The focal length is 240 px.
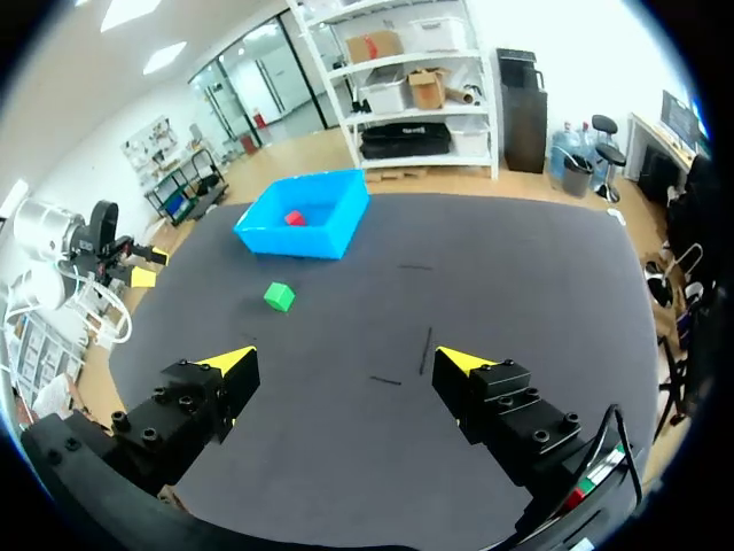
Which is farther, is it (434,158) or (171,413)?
(434,158)

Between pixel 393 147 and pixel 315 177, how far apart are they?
1485mm

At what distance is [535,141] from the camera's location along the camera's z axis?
1233mm

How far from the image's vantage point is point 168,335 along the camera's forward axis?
400mm

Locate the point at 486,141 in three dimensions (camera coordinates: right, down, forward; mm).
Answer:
(937, -892, 1365)

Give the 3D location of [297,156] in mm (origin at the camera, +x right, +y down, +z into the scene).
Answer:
(-711, -1394, 2773)

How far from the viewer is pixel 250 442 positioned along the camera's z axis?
23.2 centimetres

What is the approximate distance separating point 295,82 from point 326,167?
6.709ft

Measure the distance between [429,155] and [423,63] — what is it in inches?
29.86

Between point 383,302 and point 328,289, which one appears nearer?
point 383,302

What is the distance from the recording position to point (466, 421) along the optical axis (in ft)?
0.232

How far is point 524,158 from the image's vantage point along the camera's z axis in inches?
54.62

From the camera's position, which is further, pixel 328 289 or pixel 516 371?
pixel 328 289

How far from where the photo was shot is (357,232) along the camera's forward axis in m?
0.424

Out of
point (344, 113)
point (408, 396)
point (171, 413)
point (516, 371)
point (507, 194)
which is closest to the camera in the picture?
point (171, 413)

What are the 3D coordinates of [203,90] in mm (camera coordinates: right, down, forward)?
(-2808, -3313, 2943)

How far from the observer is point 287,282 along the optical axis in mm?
397

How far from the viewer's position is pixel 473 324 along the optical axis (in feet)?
0.852

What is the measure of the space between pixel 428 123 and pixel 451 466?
82.11 inches

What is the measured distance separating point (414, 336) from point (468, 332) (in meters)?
0.065

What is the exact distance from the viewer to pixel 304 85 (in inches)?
113.79

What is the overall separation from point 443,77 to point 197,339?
1.934 m

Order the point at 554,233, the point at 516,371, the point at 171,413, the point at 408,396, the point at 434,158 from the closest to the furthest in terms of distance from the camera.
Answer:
1. the point at 171,413
2. the point at 516,371
3. the point at 408,396
4. the point at 554,233
5. the point at 434,158
